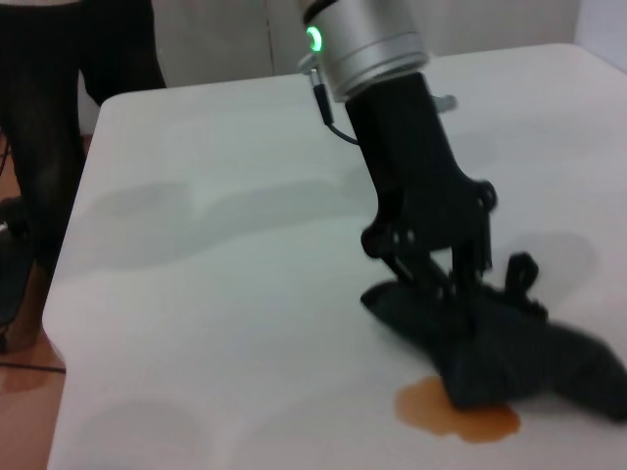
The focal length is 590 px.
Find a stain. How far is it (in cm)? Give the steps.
Position in the image: (453, 412)
Opposite edges: (399, 391), (511, 435)
Size in the image = sqrt((511 - 399)^2 + (435 - 391)^2) = 120 px
True size ≈ 6.2 cm
Distance from the camera = focal length * true size / size in the image = 590 * 6.2 / 120 = 30.5 cm
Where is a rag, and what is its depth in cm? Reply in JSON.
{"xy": [528, 357], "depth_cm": 30.3}
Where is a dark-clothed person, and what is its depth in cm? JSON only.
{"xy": [60, 88], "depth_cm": 113.8}
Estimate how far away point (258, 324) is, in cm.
38.6
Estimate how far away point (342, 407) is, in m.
0.328
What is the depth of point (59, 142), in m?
1.198
